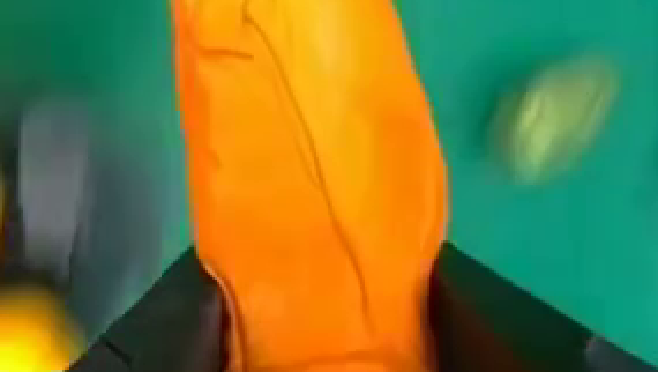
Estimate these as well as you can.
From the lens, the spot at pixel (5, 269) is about twenty-three centimetres away.
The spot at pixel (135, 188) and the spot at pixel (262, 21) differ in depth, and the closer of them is the spot at pixel (262, 21).
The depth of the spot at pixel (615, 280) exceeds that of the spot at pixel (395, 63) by twenty-four centimetres.
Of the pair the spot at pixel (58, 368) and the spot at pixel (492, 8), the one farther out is the spot at pixel (492, 8).
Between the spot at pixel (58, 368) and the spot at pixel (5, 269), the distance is four centimetres.
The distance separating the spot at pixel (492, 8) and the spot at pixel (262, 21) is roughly twenty-one centimetres.
